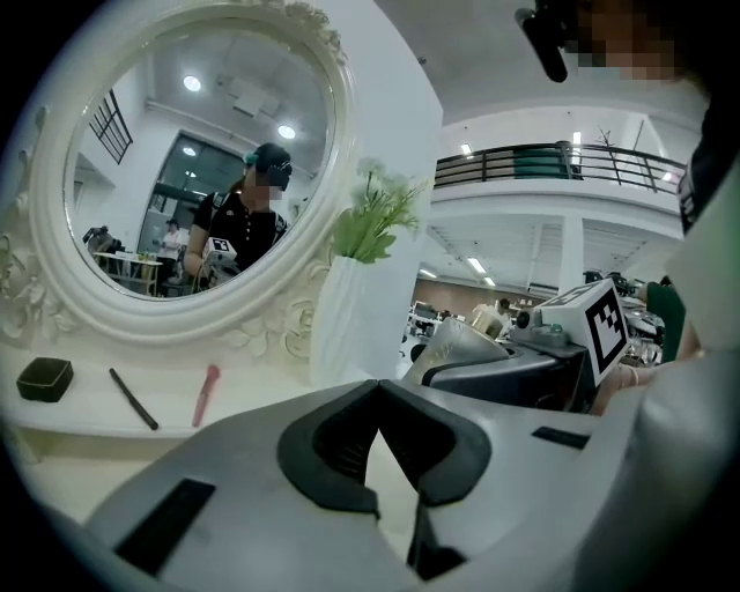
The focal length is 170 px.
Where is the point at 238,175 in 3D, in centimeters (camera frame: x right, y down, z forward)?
(-21.5, -19.4, 20.7)

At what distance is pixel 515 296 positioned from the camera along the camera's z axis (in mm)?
3990

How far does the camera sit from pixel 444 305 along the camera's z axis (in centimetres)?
449.4

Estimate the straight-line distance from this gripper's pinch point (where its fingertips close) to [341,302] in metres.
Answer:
0.144

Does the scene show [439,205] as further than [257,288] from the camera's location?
Yes

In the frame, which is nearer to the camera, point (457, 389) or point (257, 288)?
point (457, 389)

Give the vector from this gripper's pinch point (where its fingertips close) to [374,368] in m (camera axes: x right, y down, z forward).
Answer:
(-0.003, 0.187, 0.442)

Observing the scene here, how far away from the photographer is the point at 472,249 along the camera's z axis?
3.709 m

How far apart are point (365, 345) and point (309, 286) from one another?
28.1 cm

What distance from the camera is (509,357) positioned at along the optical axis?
0.347 ft

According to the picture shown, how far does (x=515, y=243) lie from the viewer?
272.3 centimetres

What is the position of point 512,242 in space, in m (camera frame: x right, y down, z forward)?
(2.640, -1.006, 2.709)

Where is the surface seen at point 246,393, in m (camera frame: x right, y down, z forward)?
(-0.172, 0.135, 0.190)

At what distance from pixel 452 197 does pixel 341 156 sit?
267.7 cm

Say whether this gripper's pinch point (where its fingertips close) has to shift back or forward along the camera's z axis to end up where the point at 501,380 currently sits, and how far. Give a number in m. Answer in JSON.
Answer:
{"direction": "back", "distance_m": 0.022}

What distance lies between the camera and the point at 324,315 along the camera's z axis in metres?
0.239

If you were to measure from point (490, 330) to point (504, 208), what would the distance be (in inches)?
103.53

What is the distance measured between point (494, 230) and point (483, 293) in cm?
194.0

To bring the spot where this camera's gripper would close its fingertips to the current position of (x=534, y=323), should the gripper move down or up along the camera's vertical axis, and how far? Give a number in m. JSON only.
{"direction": "up", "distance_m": 0.027}

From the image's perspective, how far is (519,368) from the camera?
3.41 inches

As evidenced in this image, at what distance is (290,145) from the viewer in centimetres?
24.8

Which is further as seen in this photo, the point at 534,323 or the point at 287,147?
the point at 287,147

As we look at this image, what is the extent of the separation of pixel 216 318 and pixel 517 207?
110.58 inches

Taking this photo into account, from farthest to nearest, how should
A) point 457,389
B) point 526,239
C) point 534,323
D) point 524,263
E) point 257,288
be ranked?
point 524,263, point 526,239, point 257,288, point 534,323, point 457,389

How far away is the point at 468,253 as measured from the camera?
3919 mm

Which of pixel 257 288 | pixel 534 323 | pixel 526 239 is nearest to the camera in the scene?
pixel 534 323

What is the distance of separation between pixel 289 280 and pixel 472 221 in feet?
9.874
